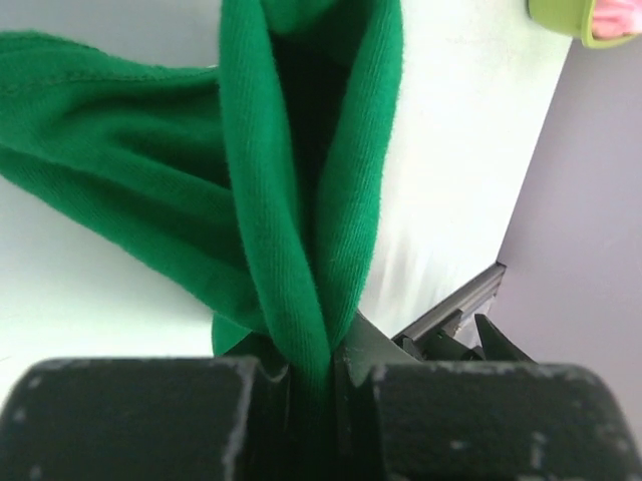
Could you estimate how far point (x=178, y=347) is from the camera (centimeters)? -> Approximately 29.0 centimeters
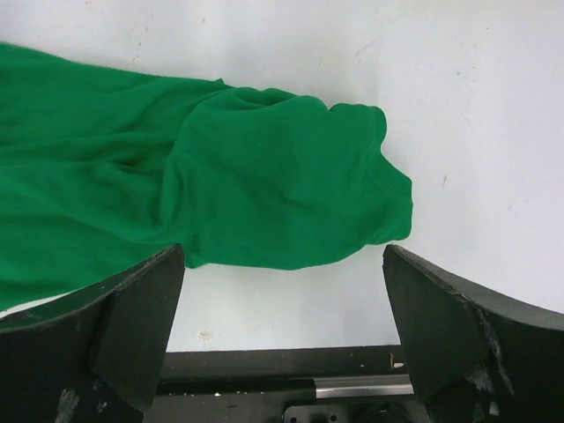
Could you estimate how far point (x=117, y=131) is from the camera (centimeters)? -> Approximately 31.3 centimeters
